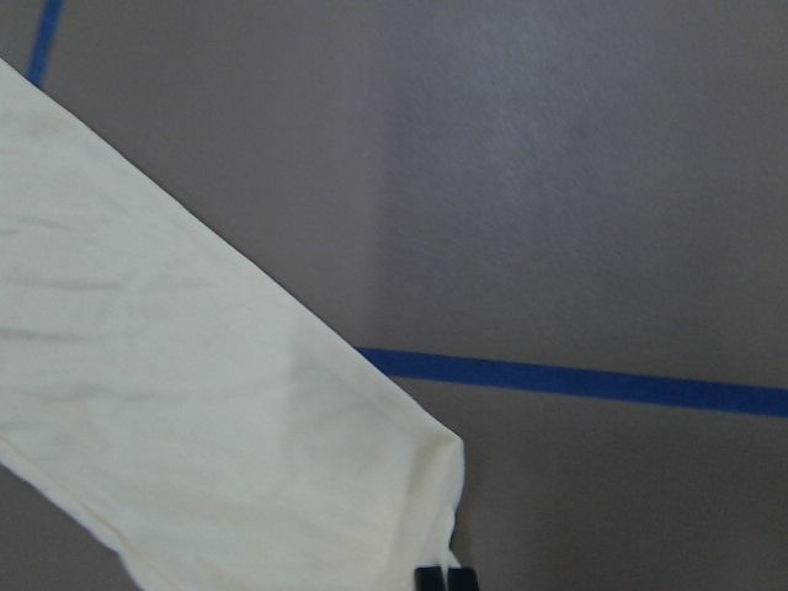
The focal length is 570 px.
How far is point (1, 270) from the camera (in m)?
0.251
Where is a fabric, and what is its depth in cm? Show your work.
Pixel: (181, 406)
Edges: (62, 507), (261, 273)
Apparent size = √((261 - 62)² + (507 - 273)²) = 307 px
True size ≈ 12.2 cm
Depth = focal length · true size / apparent size = 570 · 12.2 / 307 = 22.7 cm
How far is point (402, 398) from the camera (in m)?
0.217
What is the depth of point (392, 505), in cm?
21.0
